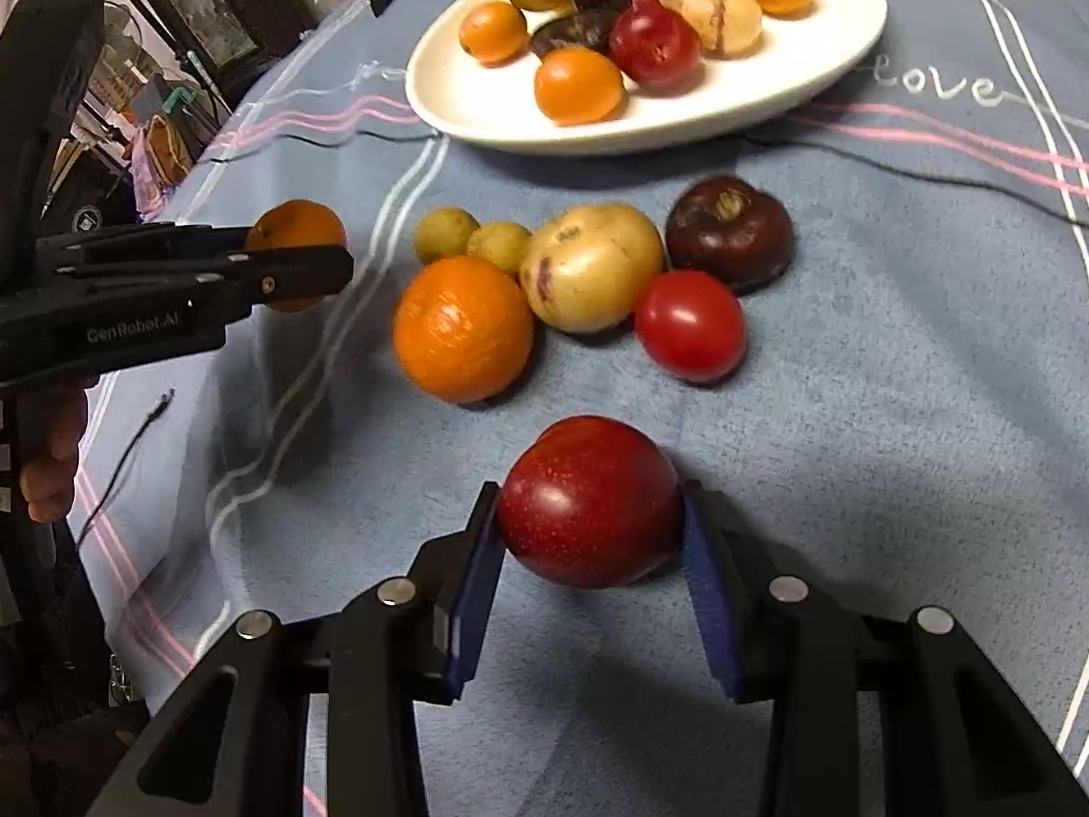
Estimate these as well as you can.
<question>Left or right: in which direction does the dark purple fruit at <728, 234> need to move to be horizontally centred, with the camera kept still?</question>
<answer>left</answer>
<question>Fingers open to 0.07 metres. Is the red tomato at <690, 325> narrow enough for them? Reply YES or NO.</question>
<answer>YES</answer>
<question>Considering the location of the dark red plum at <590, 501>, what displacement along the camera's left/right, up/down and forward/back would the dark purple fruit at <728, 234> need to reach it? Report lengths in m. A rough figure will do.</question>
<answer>left by 0.04 metres, then down by 0.07 metres, then back by 0.04 metres</answer>
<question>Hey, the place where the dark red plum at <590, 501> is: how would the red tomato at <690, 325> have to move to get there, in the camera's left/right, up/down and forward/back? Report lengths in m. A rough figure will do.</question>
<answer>left by 0.03 metres, then down by 0.04 metres, then back by 0.03 metres</answer>
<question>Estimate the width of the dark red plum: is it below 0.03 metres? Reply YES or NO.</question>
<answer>NO</answer>
